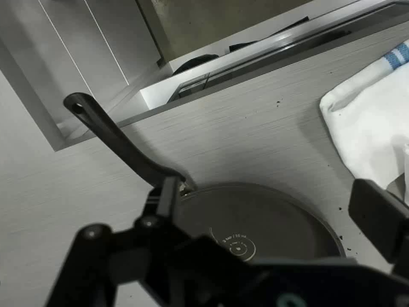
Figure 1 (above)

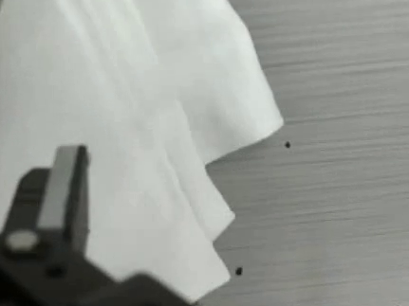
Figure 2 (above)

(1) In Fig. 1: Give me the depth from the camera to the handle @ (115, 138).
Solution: It's about 15.3 inches away.
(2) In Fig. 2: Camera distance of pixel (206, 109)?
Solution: 10.5 inches, roughly.
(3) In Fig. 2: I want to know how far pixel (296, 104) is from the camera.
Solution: The depth is 11.6 inches.
